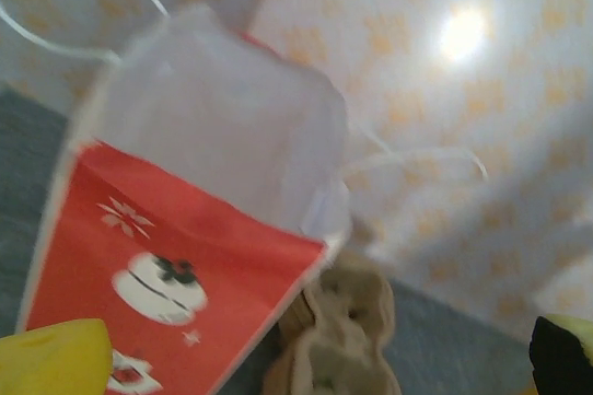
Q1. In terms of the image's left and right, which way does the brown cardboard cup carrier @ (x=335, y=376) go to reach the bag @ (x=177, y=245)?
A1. Left.

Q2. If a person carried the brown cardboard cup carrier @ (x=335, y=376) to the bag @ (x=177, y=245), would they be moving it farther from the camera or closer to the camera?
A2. Closer.

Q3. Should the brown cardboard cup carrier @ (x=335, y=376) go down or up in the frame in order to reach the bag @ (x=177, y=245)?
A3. Up.

